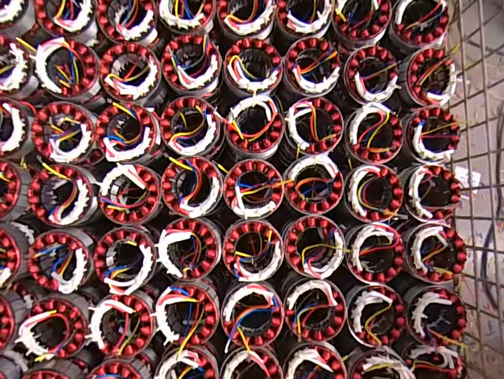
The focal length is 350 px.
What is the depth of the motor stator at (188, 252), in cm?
51.1
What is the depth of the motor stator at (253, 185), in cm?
52.3
